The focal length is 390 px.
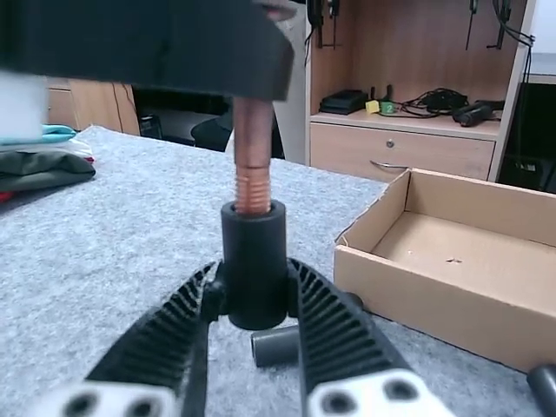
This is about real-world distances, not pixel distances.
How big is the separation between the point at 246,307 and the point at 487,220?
0.27 metres

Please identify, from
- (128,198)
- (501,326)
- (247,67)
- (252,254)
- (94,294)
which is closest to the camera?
(247,67)

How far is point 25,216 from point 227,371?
0.934 ft

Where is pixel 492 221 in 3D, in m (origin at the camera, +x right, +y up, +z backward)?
(0.174, -0.016, -0.316)

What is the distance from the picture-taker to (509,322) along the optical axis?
7.79 inches

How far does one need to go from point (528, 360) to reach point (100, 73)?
23.0 cm

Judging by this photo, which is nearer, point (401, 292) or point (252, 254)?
point (252, 254)

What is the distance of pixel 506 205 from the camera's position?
31.0 centimetres

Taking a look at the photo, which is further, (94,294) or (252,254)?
(94,294)

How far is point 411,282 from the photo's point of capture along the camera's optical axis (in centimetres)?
22.2

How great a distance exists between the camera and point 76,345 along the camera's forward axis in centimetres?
23.9

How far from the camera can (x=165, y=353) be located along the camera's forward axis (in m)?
0.09

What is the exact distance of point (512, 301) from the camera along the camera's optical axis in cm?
19.5

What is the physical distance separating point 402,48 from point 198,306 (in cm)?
134.7

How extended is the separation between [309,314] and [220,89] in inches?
2.31

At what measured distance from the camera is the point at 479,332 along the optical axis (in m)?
0.21

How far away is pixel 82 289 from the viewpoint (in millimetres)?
283

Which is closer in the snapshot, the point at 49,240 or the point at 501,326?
the point at 501,326

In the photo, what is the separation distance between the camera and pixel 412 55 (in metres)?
1.26

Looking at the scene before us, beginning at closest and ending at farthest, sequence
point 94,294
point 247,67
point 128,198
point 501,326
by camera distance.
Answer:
point 247,67, point 501,326, point 94,294, point 128,198

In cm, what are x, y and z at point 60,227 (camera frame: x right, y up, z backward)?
(-19.4, -2.3, -36.3)

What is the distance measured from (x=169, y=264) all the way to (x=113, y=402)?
0.776 ft

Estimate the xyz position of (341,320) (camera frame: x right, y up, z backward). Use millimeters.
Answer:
(17, -29, -97)
